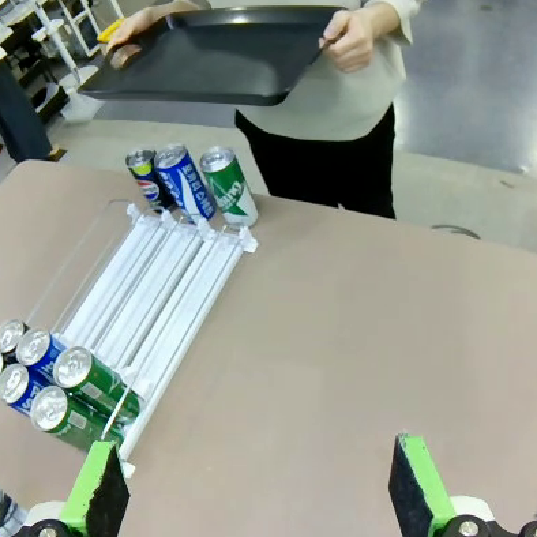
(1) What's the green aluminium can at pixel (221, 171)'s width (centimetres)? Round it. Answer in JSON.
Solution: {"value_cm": 5}
